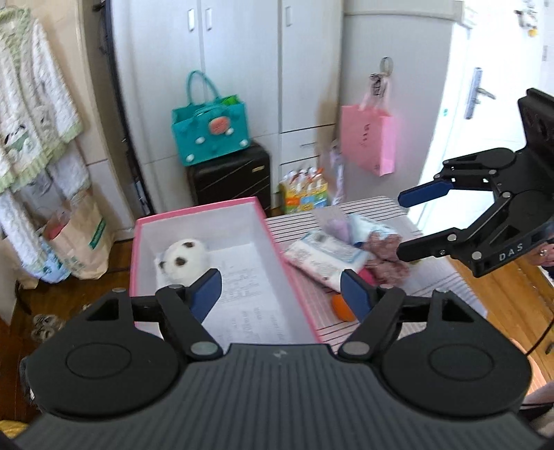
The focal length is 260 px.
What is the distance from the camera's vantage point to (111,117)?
1031mm

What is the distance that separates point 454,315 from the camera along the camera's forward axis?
0.074 m

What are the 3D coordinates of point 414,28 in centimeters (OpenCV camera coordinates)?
(50.8, -69.0, 67.6)

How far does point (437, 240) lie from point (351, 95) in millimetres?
1233

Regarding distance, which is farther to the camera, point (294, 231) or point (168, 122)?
point (168, 122)

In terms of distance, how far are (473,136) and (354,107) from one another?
0.568 metres

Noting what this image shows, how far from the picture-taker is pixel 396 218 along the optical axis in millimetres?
565

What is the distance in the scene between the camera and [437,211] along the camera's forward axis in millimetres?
1071

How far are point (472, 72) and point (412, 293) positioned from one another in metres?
0.840

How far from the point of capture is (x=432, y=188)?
0.718 feet

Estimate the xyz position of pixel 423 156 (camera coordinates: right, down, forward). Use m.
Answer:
(0.553, -0.220, 0.863)

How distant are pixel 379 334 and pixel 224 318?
34.5 cm

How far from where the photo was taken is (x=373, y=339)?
64 mm

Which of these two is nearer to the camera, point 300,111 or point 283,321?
point 283,321

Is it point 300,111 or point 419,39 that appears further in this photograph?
point 300,111

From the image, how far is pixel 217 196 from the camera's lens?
3.459ft

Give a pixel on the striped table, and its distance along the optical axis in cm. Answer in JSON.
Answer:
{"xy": [429, 277], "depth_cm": 42.9}

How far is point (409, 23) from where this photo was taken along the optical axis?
69.0cm
